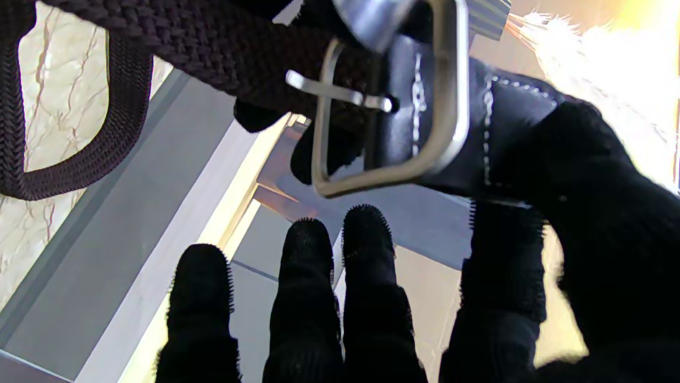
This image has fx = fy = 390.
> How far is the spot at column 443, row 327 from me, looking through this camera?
15.4in.
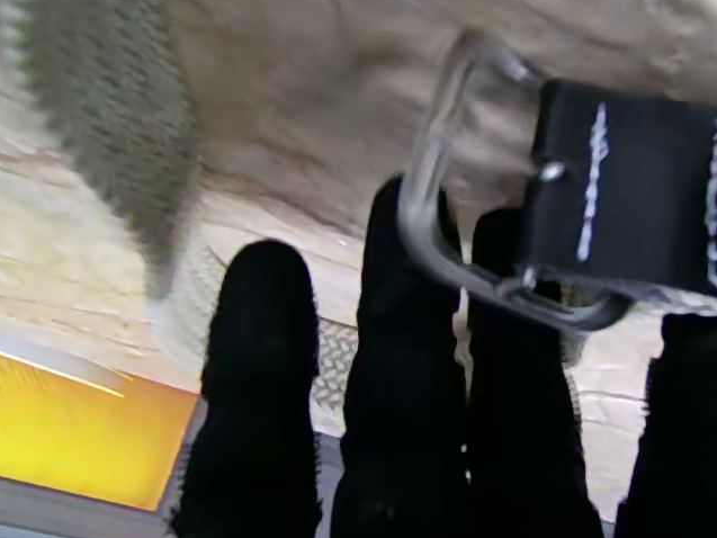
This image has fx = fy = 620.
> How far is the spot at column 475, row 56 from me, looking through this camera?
3.8in.
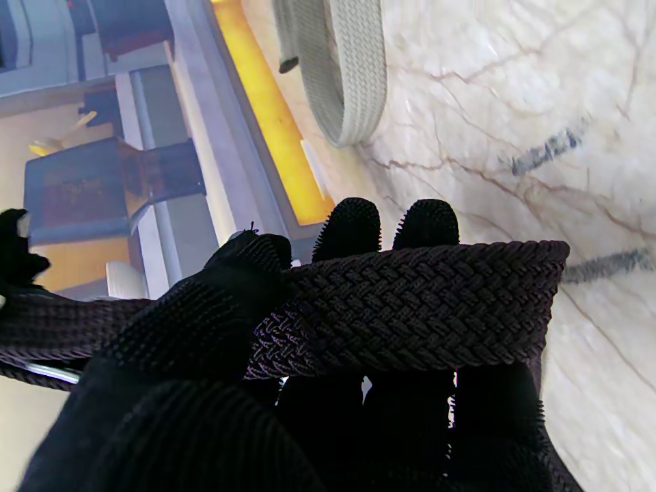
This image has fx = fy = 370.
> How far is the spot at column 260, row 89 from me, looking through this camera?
26.1in.
